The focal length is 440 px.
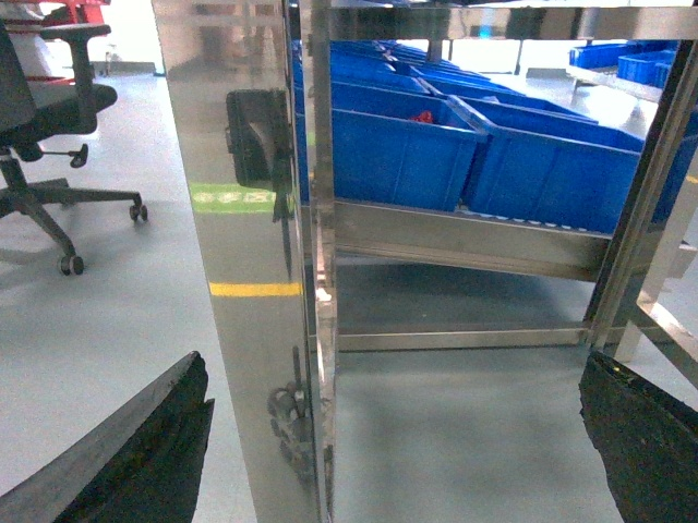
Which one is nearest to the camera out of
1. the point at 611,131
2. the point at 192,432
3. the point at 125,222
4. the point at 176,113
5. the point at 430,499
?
the point at 192,432

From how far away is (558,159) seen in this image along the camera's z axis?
32.84 inches

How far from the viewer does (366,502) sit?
0.654m

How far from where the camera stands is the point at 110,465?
2.58 inches

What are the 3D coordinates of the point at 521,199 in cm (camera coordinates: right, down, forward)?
(32.8, -14.1, 87.3)

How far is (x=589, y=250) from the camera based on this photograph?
2.892 feet

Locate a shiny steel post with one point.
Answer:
(245, 272)

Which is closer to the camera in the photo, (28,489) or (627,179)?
(28,489)

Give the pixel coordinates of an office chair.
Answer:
[45,121]

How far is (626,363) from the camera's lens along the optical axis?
94.8cm

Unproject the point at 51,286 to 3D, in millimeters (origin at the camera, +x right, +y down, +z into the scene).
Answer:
(-815, 42, 1167)

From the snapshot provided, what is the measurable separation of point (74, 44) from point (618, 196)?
1.390 m

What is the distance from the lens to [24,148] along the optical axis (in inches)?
46.24

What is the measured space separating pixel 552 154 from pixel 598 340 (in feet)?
1.298

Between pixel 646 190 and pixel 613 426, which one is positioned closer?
pixel 613 426

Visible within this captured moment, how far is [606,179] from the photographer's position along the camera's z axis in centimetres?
86.5

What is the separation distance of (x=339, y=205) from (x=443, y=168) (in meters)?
0.208

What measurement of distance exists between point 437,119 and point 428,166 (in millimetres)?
296

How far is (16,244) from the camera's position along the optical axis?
137.3cm
